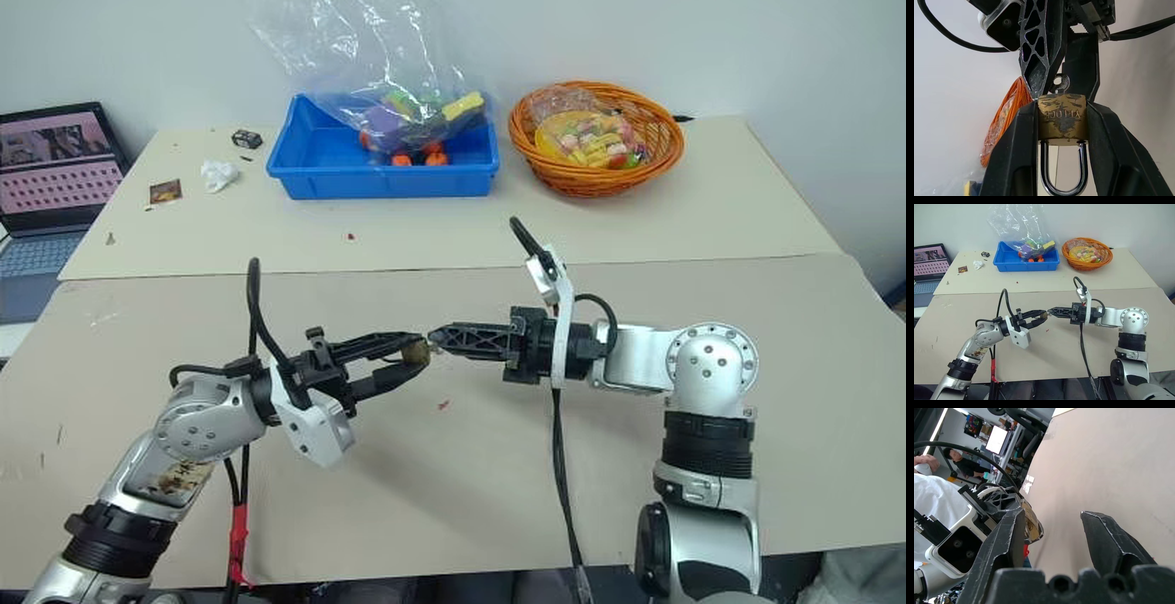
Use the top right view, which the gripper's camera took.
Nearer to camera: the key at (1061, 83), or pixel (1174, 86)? the key at (1061, 83)
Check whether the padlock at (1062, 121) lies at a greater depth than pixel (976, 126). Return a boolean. false
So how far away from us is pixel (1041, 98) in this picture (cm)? about 9.8 centimetres
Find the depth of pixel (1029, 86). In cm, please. about 11.9 centimetres
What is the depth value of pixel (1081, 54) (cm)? about 16.1 centimetres
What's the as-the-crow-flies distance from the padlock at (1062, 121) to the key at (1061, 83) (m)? about 0.030 metres
